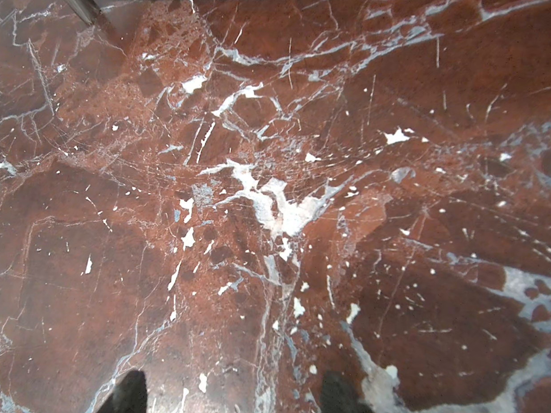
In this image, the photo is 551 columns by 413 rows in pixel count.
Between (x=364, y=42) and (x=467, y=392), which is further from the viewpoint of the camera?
(x=364, y=42)

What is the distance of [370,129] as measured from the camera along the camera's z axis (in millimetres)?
199

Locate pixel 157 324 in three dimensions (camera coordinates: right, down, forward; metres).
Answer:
(-0.076, 0.071, 0.183)

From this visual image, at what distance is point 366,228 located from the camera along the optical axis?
7.07 inches

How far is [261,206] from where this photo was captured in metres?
0.196

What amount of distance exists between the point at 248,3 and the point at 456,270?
9.45 inches

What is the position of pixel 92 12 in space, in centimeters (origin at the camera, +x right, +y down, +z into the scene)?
(-19.7, -19.5, 30.1)

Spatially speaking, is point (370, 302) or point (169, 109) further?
point (169, 109)

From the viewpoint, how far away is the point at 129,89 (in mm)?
258

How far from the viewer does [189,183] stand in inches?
8.39

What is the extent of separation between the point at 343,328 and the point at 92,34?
0.352 m

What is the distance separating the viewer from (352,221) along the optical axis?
182 millimetres

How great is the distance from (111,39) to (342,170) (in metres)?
0.267

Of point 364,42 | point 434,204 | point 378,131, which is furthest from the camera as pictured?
point 364,42

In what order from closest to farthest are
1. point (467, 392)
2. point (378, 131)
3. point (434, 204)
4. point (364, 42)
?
point (467, 392)
point (434, 204)
point (378, 131)
point (364, 42)

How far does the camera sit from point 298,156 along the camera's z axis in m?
0.203

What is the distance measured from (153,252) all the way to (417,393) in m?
0.166

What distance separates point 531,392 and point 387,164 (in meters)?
0.114

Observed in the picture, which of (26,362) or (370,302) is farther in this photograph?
(26,362)

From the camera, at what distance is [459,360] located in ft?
0.499

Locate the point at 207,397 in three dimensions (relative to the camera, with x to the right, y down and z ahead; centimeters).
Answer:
(-3.9, 10.0, 16.4)

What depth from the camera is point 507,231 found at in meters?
0.167

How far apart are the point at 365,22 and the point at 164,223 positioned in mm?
194
